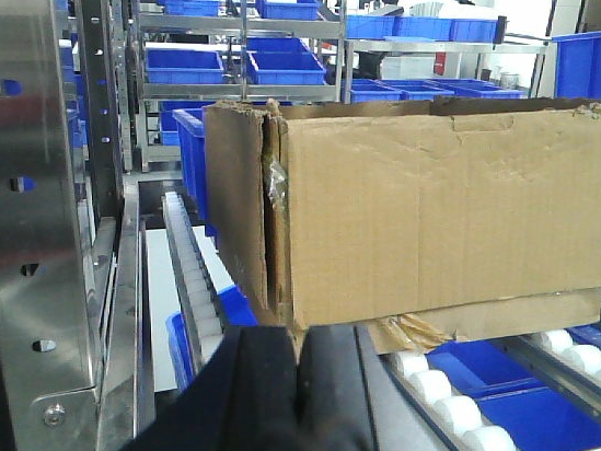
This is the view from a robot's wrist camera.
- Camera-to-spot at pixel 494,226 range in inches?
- about 17.2 inches
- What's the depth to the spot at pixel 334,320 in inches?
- about 16.2 inches
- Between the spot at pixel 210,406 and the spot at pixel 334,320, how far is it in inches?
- about 13.2 inches
